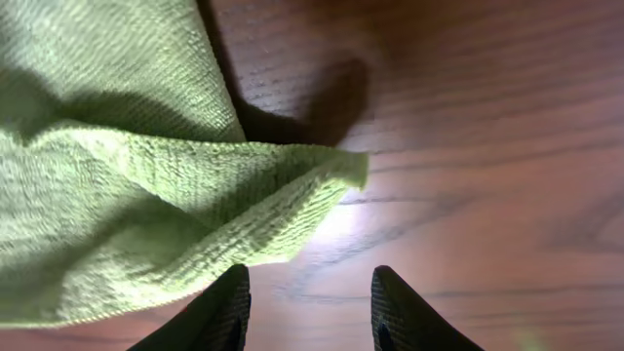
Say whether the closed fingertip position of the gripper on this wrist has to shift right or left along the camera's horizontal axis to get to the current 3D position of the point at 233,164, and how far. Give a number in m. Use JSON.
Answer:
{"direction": "left", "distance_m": 0.027}

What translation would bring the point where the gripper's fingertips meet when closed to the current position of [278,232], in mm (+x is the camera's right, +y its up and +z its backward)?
(-10, 15, -14)

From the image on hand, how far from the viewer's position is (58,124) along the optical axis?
0.11 meters

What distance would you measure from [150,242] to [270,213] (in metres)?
0.06

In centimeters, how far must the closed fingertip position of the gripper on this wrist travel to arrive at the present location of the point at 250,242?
2.7

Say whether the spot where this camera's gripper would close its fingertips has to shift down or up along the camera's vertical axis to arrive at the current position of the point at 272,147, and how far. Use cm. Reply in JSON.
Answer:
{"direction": "up", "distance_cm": 4.4}

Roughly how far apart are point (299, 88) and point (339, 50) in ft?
0.06

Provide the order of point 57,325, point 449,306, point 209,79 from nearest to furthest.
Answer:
point 209,79 < point 57,325 < point 449,306

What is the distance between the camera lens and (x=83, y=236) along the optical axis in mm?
141

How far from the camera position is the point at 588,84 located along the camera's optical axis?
0.11 meters

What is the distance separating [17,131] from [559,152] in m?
0.20

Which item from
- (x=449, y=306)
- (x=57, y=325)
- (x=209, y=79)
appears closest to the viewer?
(x=209, y=79)

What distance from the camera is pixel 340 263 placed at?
160 mm

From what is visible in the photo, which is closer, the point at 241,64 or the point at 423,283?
the point at 241,64

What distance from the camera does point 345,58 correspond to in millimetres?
110

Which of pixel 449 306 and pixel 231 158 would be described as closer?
pixel 231 158

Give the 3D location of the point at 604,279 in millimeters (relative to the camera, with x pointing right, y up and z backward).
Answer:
(145, -52, -154)

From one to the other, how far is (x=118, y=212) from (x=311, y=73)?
0.339 feet

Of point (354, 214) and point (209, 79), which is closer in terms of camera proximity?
point (209, 79)

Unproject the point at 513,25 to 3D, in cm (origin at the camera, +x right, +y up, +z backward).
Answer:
(6.6, 4.8, -10.2)

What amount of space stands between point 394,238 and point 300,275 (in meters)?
0.05

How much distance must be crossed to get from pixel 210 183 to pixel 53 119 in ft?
0.20

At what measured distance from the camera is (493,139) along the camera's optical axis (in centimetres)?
12.2

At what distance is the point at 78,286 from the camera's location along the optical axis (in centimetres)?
13.0

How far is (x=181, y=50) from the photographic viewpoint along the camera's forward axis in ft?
0.33

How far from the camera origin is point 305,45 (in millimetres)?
108

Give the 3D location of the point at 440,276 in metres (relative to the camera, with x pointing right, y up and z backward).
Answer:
(0.067, -0.052, -0.160)
